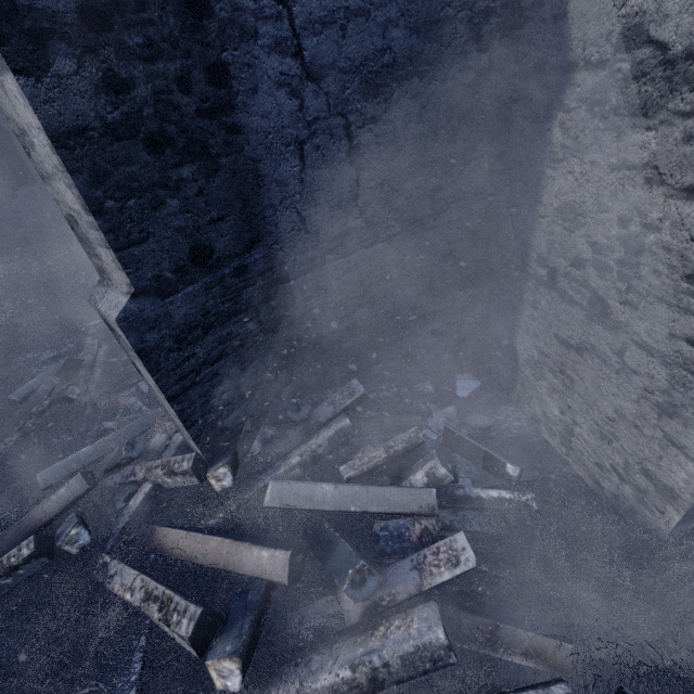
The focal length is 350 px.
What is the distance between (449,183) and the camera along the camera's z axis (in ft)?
10.8

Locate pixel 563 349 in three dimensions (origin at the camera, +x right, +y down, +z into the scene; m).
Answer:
(2.00, 0.03, 3.21)

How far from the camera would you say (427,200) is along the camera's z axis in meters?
3.33

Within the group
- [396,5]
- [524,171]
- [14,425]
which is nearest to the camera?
[396,5]

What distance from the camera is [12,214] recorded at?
11.9 metres

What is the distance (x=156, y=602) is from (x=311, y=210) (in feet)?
10.9

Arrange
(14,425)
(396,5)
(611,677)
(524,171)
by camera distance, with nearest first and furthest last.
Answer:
(611,677)
(396,5)
(524,171)
(14,425)

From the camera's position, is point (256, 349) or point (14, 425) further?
point (14, 425)

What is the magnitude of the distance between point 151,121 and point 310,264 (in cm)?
161

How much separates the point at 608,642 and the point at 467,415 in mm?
2260

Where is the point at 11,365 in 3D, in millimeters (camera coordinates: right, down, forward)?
(-5905, 334, 6105)

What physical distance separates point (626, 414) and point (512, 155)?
2.44 meters

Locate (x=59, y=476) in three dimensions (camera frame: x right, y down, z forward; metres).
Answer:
(-3.05, 1.37, 3.68)

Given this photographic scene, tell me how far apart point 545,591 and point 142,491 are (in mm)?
3603

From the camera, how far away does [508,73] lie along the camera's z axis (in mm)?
2902

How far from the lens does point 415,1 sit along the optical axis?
252 cm

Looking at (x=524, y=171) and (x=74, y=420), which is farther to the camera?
(x=74, y=420)

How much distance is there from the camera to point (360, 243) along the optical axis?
3422 mm

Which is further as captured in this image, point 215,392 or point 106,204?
point 215,392

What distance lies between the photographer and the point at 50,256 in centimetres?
1180

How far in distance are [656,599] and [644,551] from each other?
0.34 m

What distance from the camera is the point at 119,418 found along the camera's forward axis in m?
4.84

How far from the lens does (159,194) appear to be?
2.42 metres
